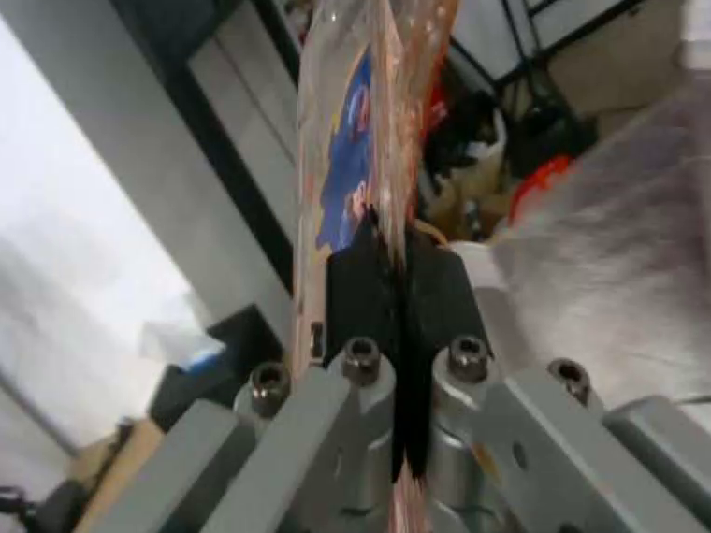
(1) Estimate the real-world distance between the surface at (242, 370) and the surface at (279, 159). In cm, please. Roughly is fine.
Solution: About 44 cm, straight-line.
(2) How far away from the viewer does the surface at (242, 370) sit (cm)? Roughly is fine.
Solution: The surface at (242, 370) sits about 74 cm away.
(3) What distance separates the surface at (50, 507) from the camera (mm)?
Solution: Its depth is about 885 mm.
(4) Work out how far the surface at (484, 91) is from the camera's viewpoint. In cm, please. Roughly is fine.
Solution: It's about 246 cm away.
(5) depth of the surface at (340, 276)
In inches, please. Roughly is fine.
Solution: Its depth is about 4 in.
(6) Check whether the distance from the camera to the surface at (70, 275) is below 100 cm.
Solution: yep
